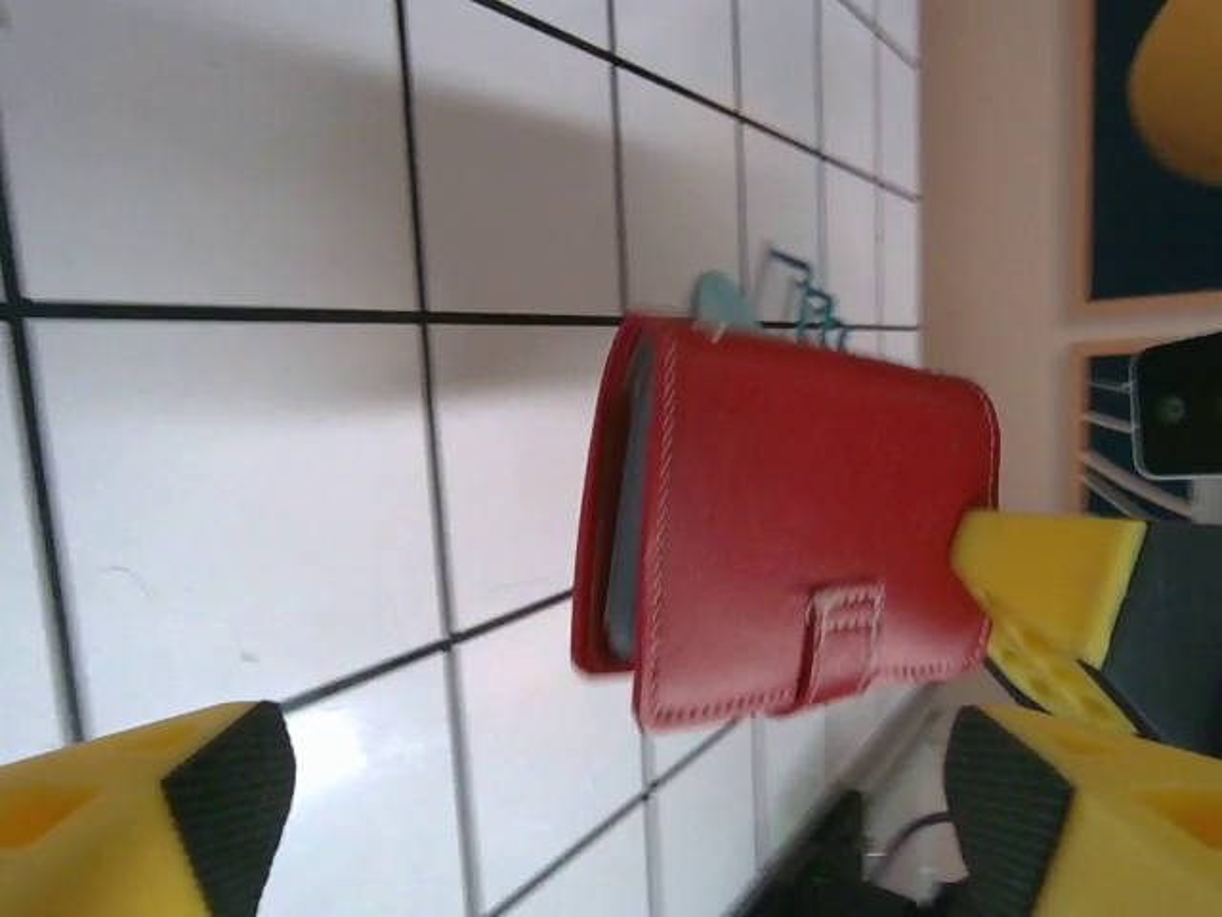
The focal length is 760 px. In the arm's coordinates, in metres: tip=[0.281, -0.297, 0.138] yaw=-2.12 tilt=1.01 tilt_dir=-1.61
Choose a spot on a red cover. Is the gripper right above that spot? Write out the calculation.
Red cover: pixel (816, 476)
Spot straight below the gripper: (158, 604)
Gap right in the image ~ 0.078 m
Gap up in the image ~ 0.029 m
Image right, in the arm's axes = (cos(yaw), sin(yaw)) = (cos(-2.12), sin(-2.12)) = (-0.522, -0.853)
Image up, in the arm's axes = (-sin(yaw), cos(yaw)) = (0.853, -0.522)
Move = gap right * image right + gap up * image up = 0.078 * (-0.522, -0.853) + 0.029 * (0.853, -0.522) = (-0.016, -0.082) m
New position = tip + move = (0.281, -0.297) + (-0.016, -0.082) = (0.265, -0.379) m
Distance to move = sqrt((-0.016)**2 + (-0.082)**2) = 0.084 m
Lined up (within 0.02 m)? 0.084 >= 0.02, so no
